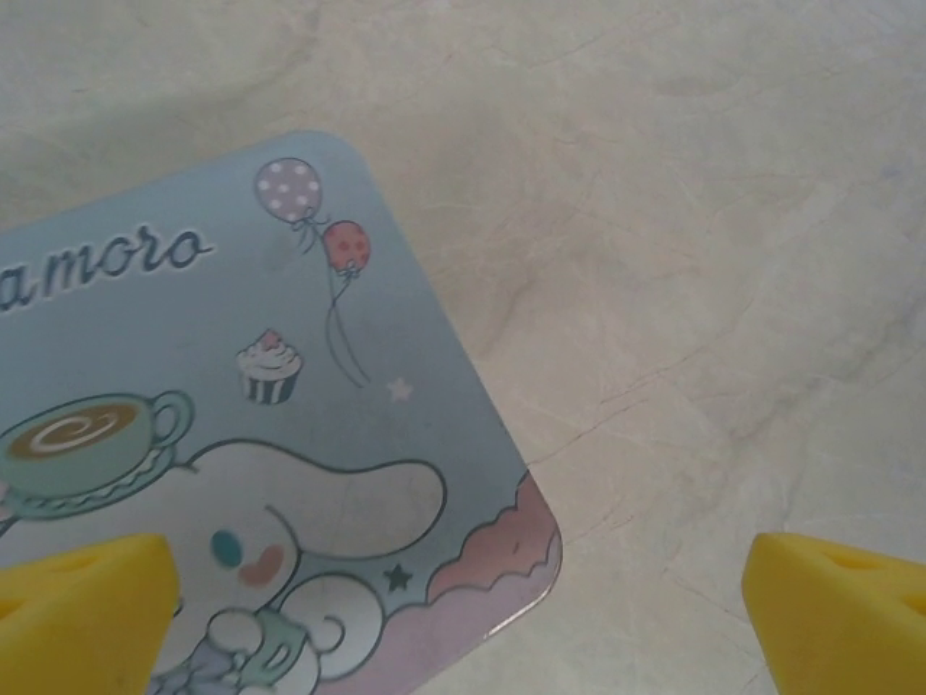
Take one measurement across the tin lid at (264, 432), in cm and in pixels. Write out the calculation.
Physical size: about 9.9 cm
Endpoints: (29, 560), (453, 331)
Apparent size = sqrt((453 - 29)^2 + (560 - 331)^2) = 482 px
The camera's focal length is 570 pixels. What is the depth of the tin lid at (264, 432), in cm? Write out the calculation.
Distance = focal length * physical size / apparent size = 570 * 9.9 / 482 = 11.7 cm
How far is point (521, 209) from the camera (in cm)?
23.6
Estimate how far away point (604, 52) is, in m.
0.263
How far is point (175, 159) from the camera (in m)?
0.209
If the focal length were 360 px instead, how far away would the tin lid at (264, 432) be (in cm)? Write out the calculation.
Distance = focal length * physical size / apparent size = 360 * 9.9 / 482 = 7.4 cm
